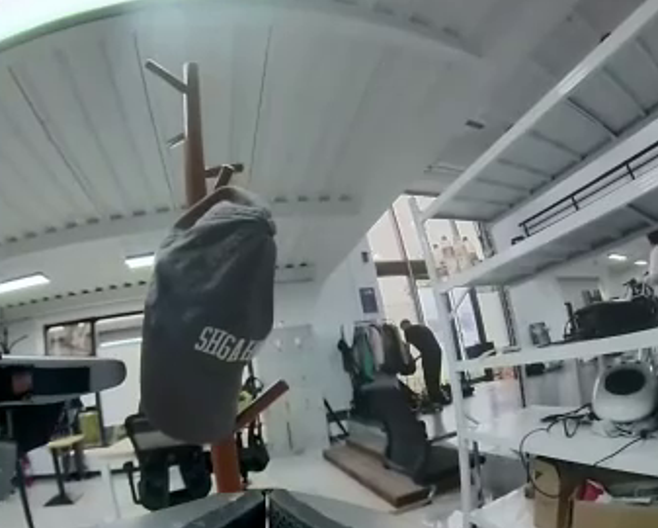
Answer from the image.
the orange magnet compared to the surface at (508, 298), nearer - Not in frame.
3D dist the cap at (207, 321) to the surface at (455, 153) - 660cm.
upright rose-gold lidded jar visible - False.
